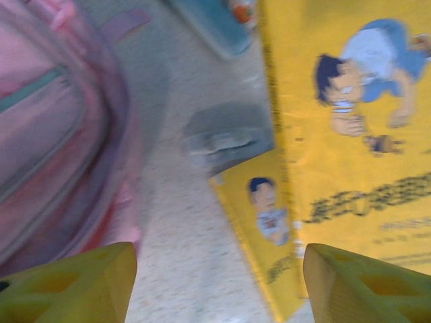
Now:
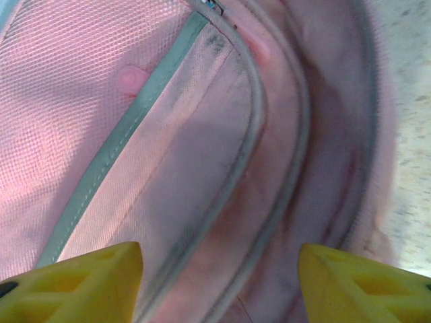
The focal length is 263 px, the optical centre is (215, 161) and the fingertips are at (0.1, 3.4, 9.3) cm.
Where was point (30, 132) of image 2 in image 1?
out of view
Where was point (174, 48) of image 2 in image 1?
[40, 79]
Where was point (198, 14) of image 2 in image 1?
[58, 69]
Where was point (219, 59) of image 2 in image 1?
[66, 89]
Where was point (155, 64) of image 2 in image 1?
[26, 82]
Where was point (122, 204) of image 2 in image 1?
out of view
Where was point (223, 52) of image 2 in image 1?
[69, 87]
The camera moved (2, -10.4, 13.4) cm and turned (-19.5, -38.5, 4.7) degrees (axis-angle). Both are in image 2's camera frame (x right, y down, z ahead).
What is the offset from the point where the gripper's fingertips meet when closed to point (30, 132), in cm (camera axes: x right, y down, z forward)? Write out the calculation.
In image 1: out of view, so can't triangulate
Estimated depth ≈ 12.4 cm
Right of the camera = (x - centre x) * depth / focal length = (30 - 215) * 12.4 / 263 = -8.7 cm
Down from the camera = (y - centre y) * depth / focal length = (132 - 161) * 12.4 / 263 = -1.4 cm
Offset = (right, down, depth) - fingertips = (-8.7, -1.4, 12.4) - (0.1, 3.4, 9.3) = (-8.8, -4.8, 3.1) cm
Between the fingers? no
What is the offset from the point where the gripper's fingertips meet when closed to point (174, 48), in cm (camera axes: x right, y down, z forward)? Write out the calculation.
In image 1: (40, 79)
Lens distortion: small
Corrected for the turn = (40, 79) rotated by (19.5, 38.5, -4.7) degrees = (220, -1)
Disparity in y = -1 - 48 = -49 px
Pixels from centre = -1 - 161 = -162 px
Depth = (focal length * move down - pixels from centre * move ahead) / disparity = (263 * (-10.4) - (-162) * 13.4) / (-49) = (-2735.2 - (-2170.8)) / (-49) = -564.4 / (-49) = 11.5 cm
Right of the camera = (x - centre x) * depth / focal length = (174 - 215) * 11.5 / 263 = -1.8 cm
Down from the camera = (y - centre y) * depth / focal length = (48 - 161) * 11.5 / 263 = -4.9 cm
Offset = (right, down, depth) - fingertips = (-1.8, -4.9, 11.5) - (0.1, 3.4, 9.3) = (-1.9, -8.3, 2.2) cm
Between the fingers? no
